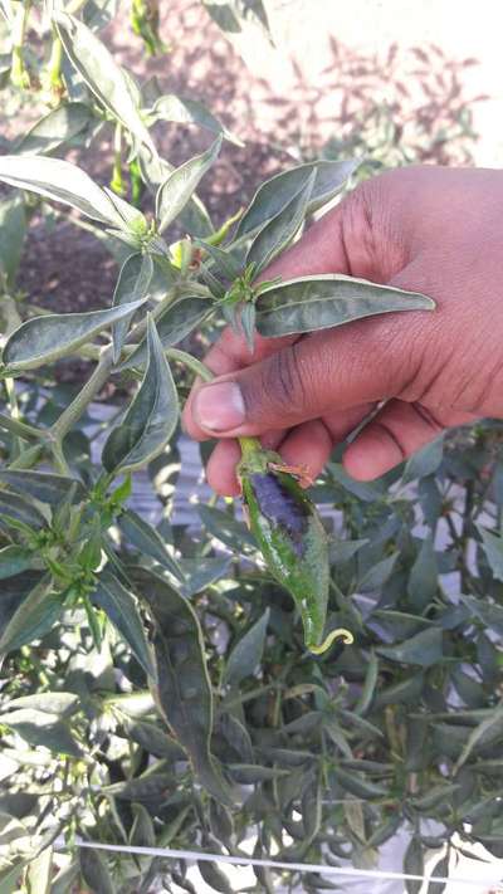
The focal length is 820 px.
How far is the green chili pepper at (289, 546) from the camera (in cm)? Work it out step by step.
Edge pixels: (243, 438), (330, 647)
Actual size ≈ 5.4 cm
Size in pixels = √((330 − 243)² + (647 − 438)²) = 226 px
Depth = focal length × actual size ÷ size in pixels = 820 × 5.4 ÷ 226 = 19.6 cm
